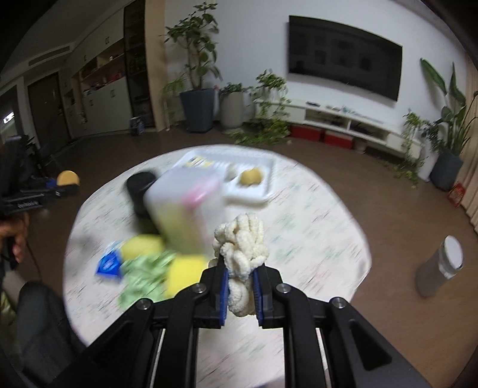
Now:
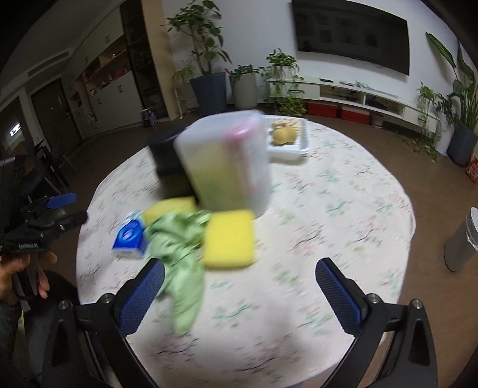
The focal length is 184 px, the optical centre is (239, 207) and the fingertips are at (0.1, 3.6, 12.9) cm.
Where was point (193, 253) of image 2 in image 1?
[159, 287]
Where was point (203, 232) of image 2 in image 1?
[166, 271]
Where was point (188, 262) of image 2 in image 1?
[154, 295]
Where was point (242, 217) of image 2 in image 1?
[196, 263]
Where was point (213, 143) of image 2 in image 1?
[175, 203]
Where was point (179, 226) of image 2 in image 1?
[148, 267]
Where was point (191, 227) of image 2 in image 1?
[156, 269]
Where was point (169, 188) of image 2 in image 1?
[143, 223]
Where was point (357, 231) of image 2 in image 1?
[301, 276]
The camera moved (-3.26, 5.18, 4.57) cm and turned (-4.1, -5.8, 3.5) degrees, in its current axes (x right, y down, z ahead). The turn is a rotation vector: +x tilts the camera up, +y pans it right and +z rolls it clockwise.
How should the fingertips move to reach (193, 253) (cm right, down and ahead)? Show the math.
Match in image 1: (159, 287)
Lens distortion: too large to triangulate
Estimated depth ≈ 18.6 cm
Right of the camera ≈ -4.8 cm
Down from the camera ≈ 4.9 cm
From the fingertips = (right, down, depth) - fingertips = (-4.8, 4.9, 18.6) - (0.1, 3.6, 12.9) = (-4.9, 1.3, 5.7) cm
Would the fingertips close on that exact spot? no
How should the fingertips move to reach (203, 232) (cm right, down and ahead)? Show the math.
Match in image 1: (166, 271)
Lens distortion: too large to triangulate
Estimated depth ≈ 21.5 cm
Right of the camera = (x - centre x) * depth / focal length = (203 - 239) * 21.5 / 184 = -4.2 cm
Down from the camera = (y - centre y) * depth / focal length = (232 - 207) * 21.5 / 184 = 2.9 cm
From the fingertips = (right, down, depth) - fingertips = (-4.2, 2.9, 21.5) - (0.1, 3.6, 12.9) = (-4.3, -0.7, 8.6) cm
Would the fingertips close on that exact spot? no
